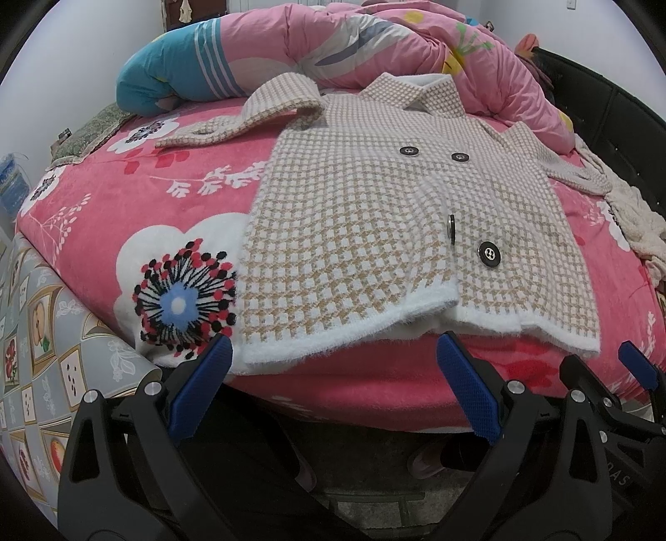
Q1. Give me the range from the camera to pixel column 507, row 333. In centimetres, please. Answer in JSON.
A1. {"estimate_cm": 16.8}

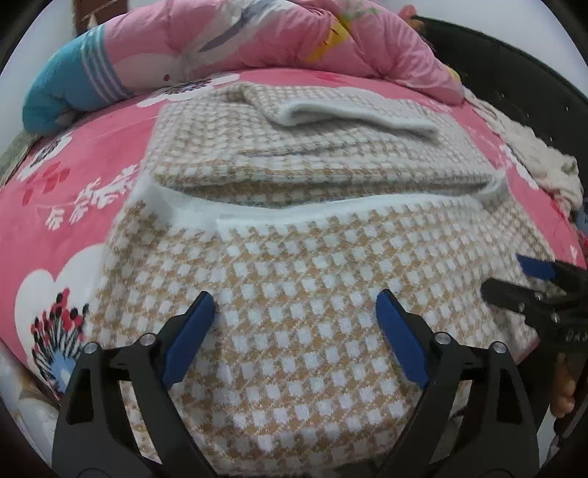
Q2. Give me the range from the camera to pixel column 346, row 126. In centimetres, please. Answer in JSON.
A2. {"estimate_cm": 20.0}

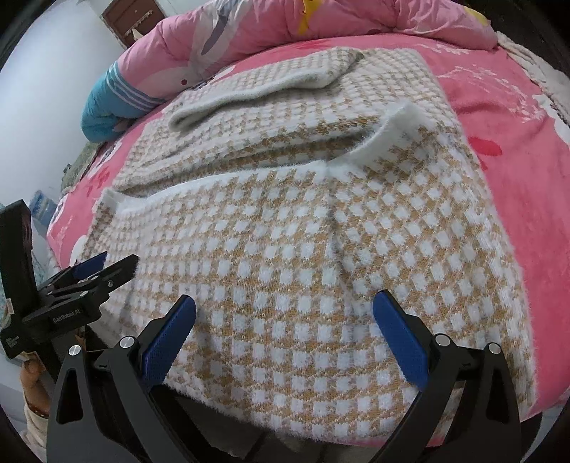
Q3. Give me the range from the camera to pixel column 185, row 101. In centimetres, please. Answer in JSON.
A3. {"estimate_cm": 26.0}

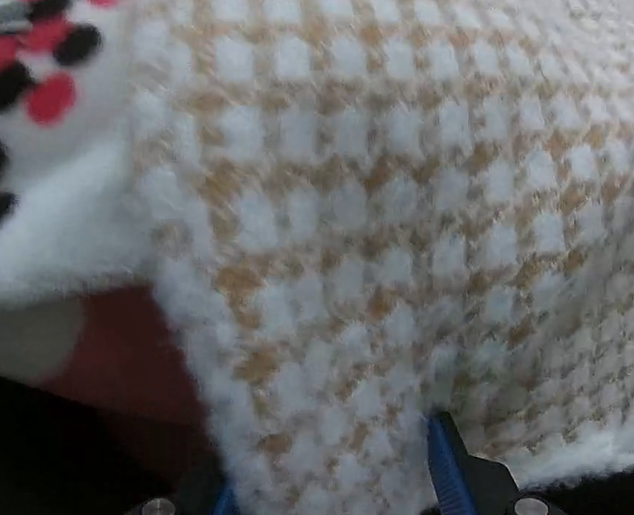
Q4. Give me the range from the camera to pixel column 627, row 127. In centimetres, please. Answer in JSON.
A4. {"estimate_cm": 10.7}

